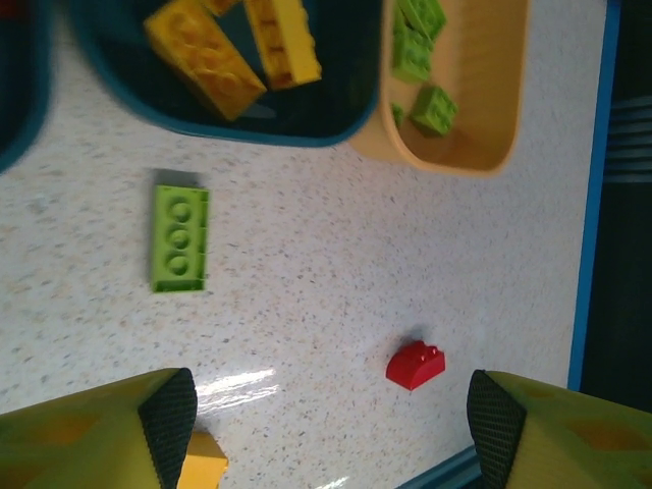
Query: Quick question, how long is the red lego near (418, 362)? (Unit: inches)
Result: About 2.0 inches
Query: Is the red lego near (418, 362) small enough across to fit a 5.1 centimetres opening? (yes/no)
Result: Yes
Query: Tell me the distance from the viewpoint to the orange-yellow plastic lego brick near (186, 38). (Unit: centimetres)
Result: About 21.5 centimetres
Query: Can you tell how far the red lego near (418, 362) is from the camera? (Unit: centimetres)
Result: About 35.4 centimetres
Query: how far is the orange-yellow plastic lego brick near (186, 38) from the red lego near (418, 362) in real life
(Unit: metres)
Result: About 0.303 metres
